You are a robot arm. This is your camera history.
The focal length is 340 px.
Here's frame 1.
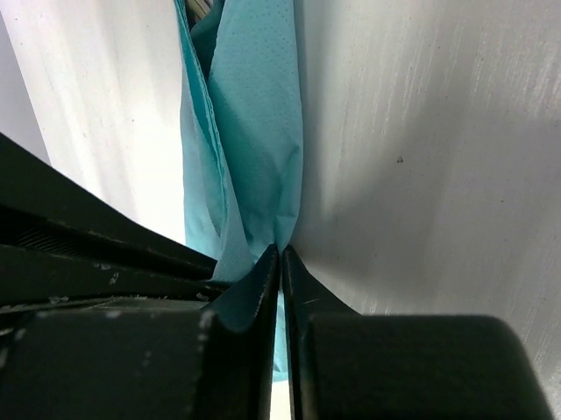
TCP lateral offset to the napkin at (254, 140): left 0.9 cm
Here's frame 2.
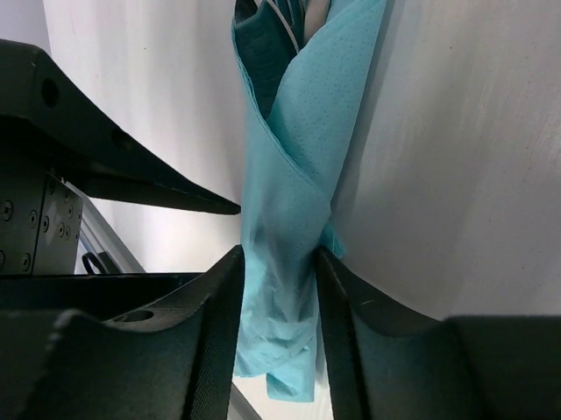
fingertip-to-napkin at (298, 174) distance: 4.0 cm
